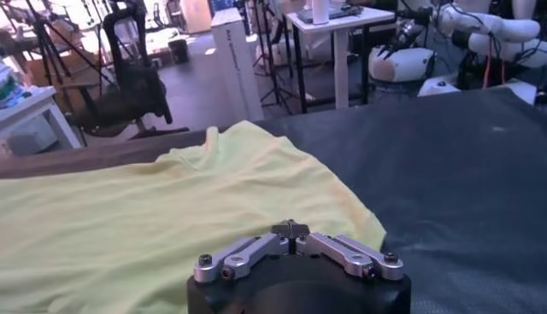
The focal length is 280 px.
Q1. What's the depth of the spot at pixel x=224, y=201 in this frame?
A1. Roughly 32.1 cm from the viewpoint.

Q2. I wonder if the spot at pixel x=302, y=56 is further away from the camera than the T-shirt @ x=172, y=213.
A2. Yes

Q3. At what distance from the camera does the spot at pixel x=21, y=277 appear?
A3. Maybe 27.6 cm.

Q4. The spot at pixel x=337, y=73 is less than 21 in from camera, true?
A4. No

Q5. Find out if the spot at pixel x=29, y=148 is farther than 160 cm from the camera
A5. Yes

